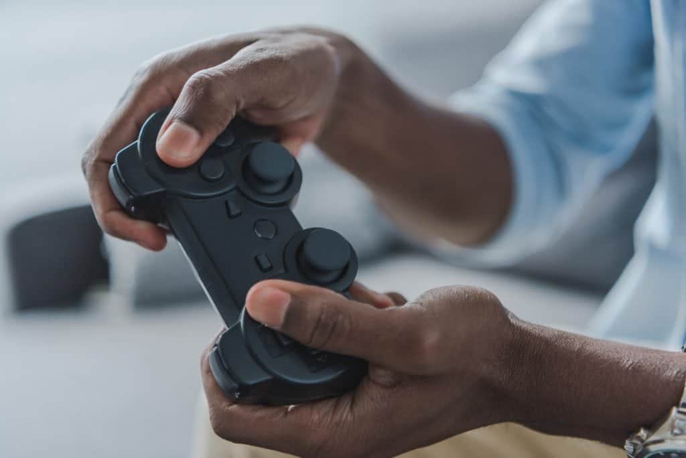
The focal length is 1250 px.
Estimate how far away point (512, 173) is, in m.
0.857
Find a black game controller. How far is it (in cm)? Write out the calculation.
Location: (245, 253)
Endpoints: (167, 109), (321, 397)
Apparent size = √((321 − 167)² + (397 − 109)²) = 327 px
Actual size ≈ 15.2 cm
Depth = focal length × actual size ÷ apparent size = 1250 × 15.2 ÷ 327 = 58.1 cm
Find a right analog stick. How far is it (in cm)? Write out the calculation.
Location: (323, 256)
Endpoints: (317, 282), (332, 230)
Apparent size = √((332 − 317)² + (282 − 230)²) = 54 px
Actual size ≈ 2.4 cm
Depth = focal length × actual size ÷ apparent size = 1250 × 2.4 ÷ 54 = 55.6 cm
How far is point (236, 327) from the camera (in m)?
0.550
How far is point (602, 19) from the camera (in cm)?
80.8
